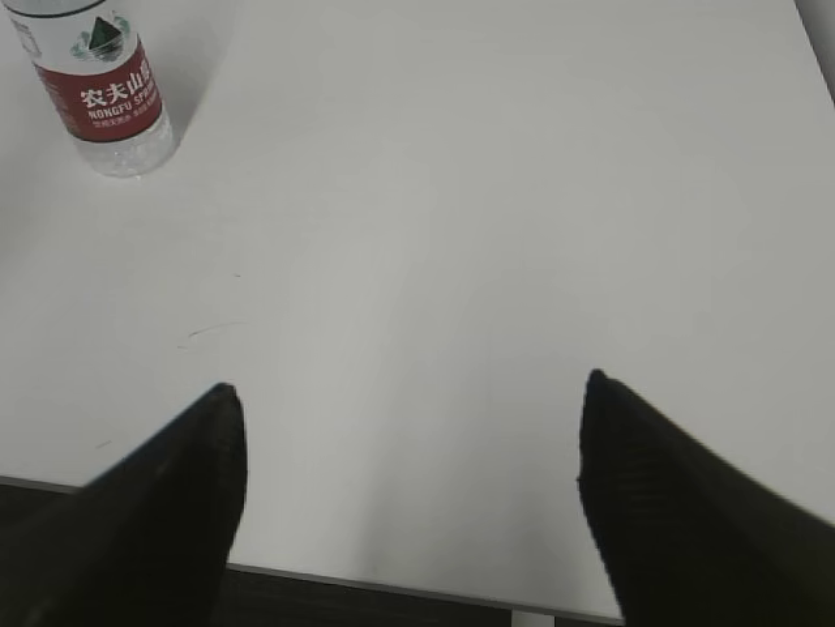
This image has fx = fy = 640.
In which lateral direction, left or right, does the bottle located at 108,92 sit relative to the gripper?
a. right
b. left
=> b
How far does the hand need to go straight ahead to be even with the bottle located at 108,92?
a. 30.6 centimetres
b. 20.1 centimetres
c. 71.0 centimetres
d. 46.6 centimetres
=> a
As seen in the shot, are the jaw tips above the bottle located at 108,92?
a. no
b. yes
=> a
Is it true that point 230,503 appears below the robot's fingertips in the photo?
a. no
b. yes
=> b
